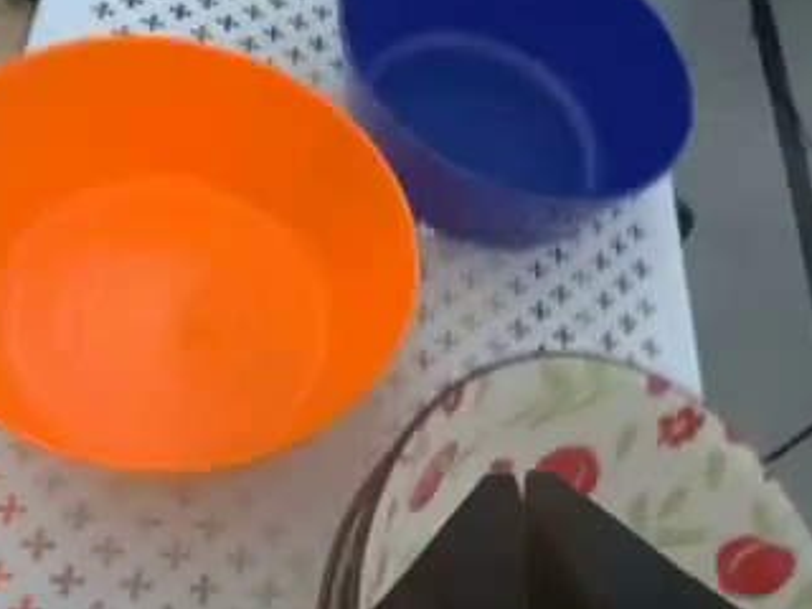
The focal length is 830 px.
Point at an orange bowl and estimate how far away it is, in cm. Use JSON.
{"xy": [153, 275], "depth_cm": 23.1}
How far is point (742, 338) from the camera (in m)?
1.595
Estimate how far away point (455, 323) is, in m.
0.255
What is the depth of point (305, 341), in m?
0.236
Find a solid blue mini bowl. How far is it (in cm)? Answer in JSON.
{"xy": [518, 85], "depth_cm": 30.8}
